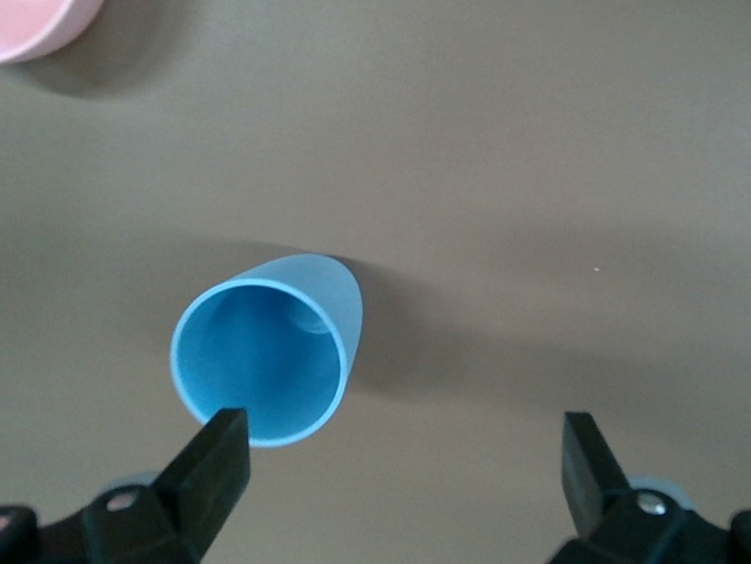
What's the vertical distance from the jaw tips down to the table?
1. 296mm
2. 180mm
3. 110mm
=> 2.
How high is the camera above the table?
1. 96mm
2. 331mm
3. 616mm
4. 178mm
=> 2.
